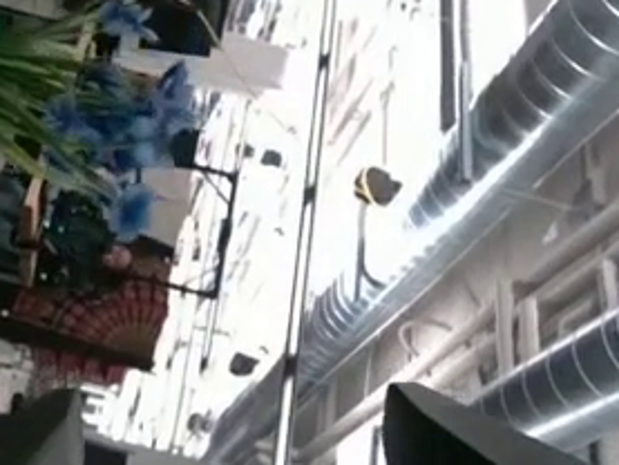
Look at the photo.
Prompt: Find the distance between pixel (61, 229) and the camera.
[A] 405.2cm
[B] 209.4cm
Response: A

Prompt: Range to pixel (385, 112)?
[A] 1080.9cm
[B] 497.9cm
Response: B

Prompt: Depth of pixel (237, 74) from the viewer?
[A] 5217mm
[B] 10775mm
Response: A

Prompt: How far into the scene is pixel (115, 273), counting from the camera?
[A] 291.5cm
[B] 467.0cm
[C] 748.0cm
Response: B

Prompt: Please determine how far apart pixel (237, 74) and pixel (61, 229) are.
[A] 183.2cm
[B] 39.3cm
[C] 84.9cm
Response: A

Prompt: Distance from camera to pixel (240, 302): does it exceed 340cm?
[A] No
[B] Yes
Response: B

